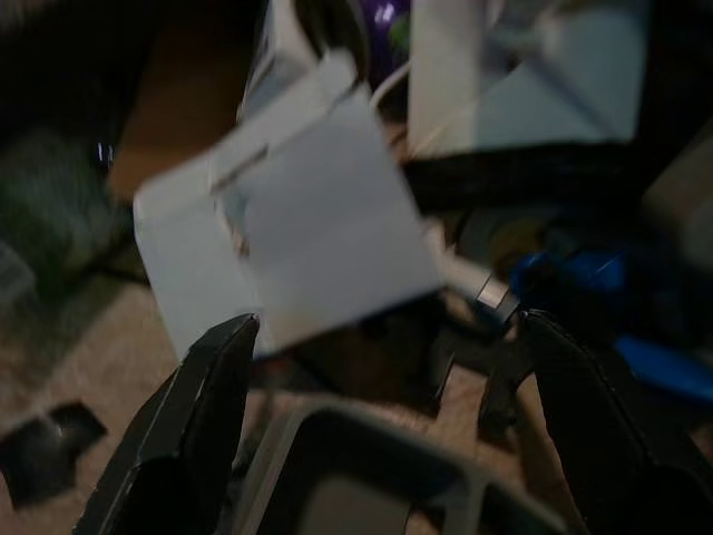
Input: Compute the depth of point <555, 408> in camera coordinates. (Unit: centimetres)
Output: 9.3 centimetres
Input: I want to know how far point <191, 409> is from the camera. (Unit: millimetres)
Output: 72 millimetres
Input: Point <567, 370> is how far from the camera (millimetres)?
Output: 88 millimetres
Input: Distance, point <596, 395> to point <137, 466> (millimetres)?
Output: 74 millimetres
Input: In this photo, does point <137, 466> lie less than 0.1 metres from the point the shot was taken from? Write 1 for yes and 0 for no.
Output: 1
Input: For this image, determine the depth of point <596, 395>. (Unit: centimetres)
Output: 7.8 centimetres
